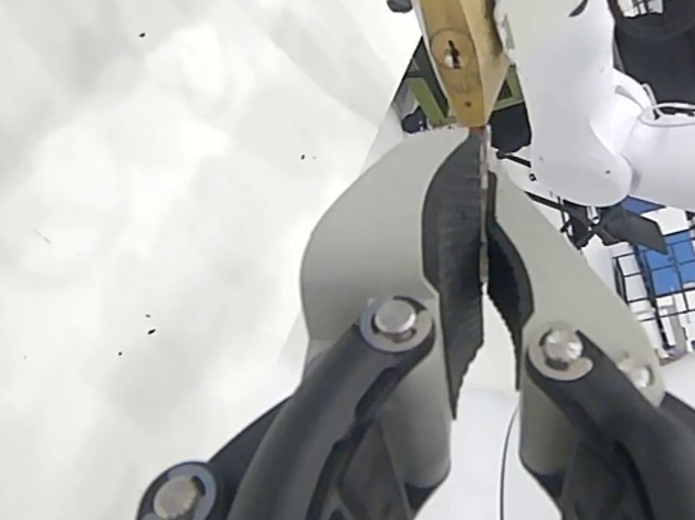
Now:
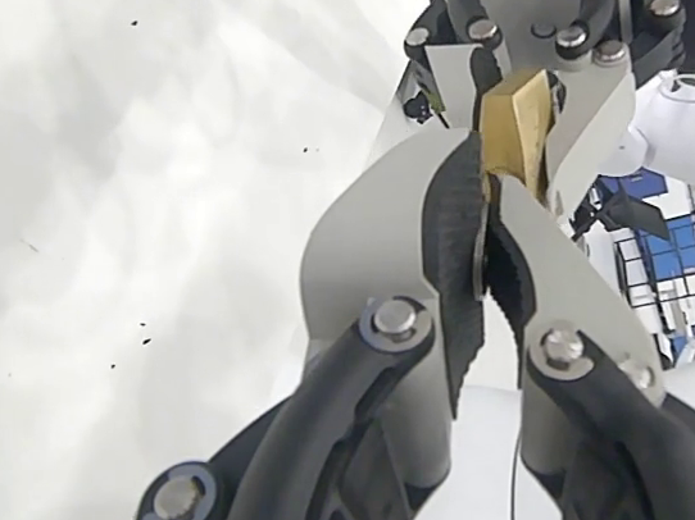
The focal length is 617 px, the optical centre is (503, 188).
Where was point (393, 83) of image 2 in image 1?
[387, 98]
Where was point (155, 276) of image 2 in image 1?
[160, 270]
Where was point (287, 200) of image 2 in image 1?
[286, 203]
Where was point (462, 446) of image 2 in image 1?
[460, 446]
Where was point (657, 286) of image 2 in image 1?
[656, 301]
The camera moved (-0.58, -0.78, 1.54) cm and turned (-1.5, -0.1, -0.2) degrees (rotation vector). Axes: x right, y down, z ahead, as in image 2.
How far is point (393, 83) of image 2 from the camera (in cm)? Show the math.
Match in image 1: (387, 98)
Lens distortion: small
Without the rotation = (387, 98) rotated by (1.5, 0.1, 0.2) degrees = (388, 81)
Disparity in x = 388 - 393 = -5 px, too small to triangulate
Depth by eye ≈ 54.1 cm
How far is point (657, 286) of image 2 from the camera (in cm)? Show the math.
Match in image 1: (656, 301)
Lens distortion: small
Without the rotation = (656, 301) rotated by (1.5, 0.1, 0.2) degrees = (656, 285)
Disparity in x = 656 - 657 = -1 px, too small to triangulate
Depth by eye ≈ 533.8 cm
